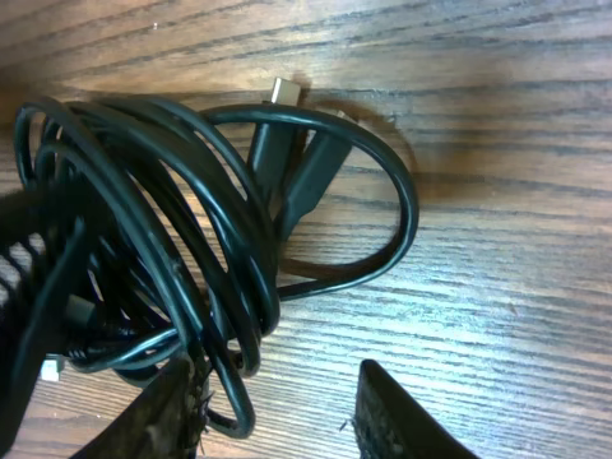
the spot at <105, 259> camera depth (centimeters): 12
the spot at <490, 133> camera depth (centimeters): 11
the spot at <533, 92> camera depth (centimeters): 11
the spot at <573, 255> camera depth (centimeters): 12
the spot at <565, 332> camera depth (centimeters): 13
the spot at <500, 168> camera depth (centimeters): 12
